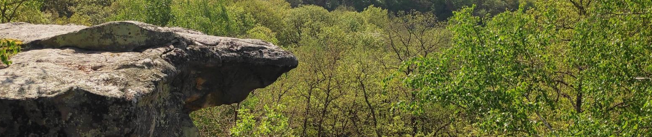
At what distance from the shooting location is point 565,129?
10.8 m

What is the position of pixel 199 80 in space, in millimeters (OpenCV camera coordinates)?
(-2745, 259, 9988)

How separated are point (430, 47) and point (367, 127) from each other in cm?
520

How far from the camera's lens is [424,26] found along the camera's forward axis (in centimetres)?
2423

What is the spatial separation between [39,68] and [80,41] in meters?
1.80

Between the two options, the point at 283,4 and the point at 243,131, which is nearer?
the point at 243,131

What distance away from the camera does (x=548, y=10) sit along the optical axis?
11892mm

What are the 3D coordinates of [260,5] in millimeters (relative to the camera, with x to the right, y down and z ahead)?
(-7025, -6742, 49226)

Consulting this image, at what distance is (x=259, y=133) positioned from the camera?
45.0ft

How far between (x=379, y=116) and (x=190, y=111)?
13.9 metres

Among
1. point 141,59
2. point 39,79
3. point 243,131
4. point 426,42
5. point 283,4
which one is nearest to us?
point 39,79

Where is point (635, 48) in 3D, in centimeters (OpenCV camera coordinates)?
(588, -39, 886)

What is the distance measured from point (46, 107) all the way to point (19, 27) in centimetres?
457

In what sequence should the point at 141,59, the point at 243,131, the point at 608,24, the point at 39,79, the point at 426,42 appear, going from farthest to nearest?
the point at 426,42 > the point at 243,131 > the point at 608,24 > the point at 141,59 > the point at 39,79

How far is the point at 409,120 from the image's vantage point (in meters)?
22.0

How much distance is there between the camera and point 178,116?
371 inches

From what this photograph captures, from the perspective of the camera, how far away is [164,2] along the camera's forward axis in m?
23.6

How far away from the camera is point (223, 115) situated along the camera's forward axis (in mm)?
19962

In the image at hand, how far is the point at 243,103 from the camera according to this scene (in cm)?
1902

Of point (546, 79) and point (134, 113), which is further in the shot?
point (546, 79)

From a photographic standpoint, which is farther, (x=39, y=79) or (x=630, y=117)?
(x=630, y=117)

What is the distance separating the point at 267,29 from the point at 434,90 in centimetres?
3258

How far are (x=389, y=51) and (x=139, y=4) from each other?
1538 cm
